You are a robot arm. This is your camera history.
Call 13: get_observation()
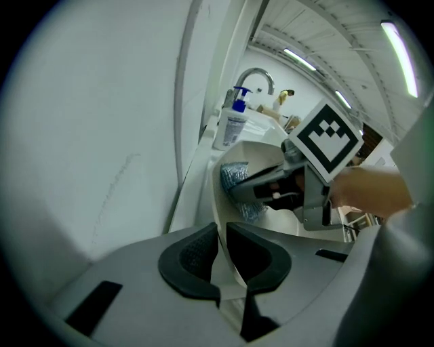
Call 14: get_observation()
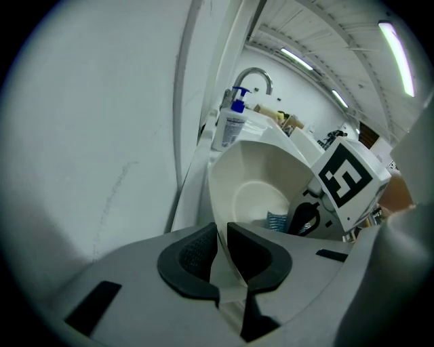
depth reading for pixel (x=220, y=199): 18.1 centimetres.
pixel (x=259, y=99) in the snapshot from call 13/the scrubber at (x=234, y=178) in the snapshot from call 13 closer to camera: The scrubber at (x=234, y=178) in the snapshot from call 13.
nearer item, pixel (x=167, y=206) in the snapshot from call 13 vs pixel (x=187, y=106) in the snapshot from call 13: Pixel (x=187, y=106) in the snapshot from call 13.
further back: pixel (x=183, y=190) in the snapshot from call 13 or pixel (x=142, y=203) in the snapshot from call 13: Pixel (x=183, y=190) in the snapshot from call 13.
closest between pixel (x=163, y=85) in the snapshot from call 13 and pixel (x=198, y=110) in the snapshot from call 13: Pixel (x=163, y=85) in the snapshot from call 13.
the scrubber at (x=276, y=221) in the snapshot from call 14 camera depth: 18.7 centimetres.
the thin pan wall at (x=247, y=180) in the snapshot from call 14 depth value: 24.6 centimetres.
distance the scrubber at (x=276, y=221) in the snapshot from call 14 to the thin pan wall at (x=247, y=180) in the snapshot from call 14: 11.2 centimetres.
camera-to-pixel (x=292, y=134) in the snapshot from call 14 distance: 267.4 centimetres.
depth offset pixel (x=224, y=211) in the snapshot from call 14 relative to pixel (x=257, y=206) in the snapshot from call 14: -3.7 centimetres.
